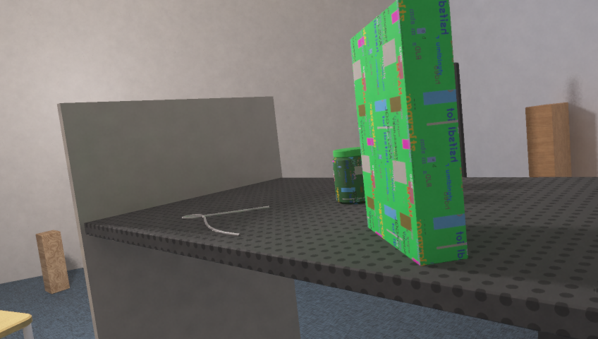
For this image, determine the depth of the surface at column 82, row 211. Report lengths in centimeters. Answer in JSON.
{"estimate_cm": 103.7}
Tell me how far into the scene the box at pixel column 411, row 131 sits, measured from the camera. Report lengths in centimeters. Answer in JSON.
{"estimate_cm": 47.8}
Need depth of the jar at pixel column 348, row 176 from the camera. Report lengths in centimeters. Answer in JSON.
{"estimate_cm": 88.8}
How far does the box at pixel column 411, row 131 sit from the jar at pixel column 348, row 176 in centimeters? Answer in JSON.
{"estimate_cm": 41.4}
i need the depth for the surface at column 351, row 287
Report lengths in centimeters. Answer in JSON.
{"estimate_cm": 51.7}
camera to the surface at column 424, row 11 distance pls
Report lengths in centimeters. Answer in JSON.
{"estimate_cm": 46.9}
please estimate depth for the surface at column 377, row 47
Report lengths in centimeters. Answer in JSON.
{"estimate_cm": 54.6}
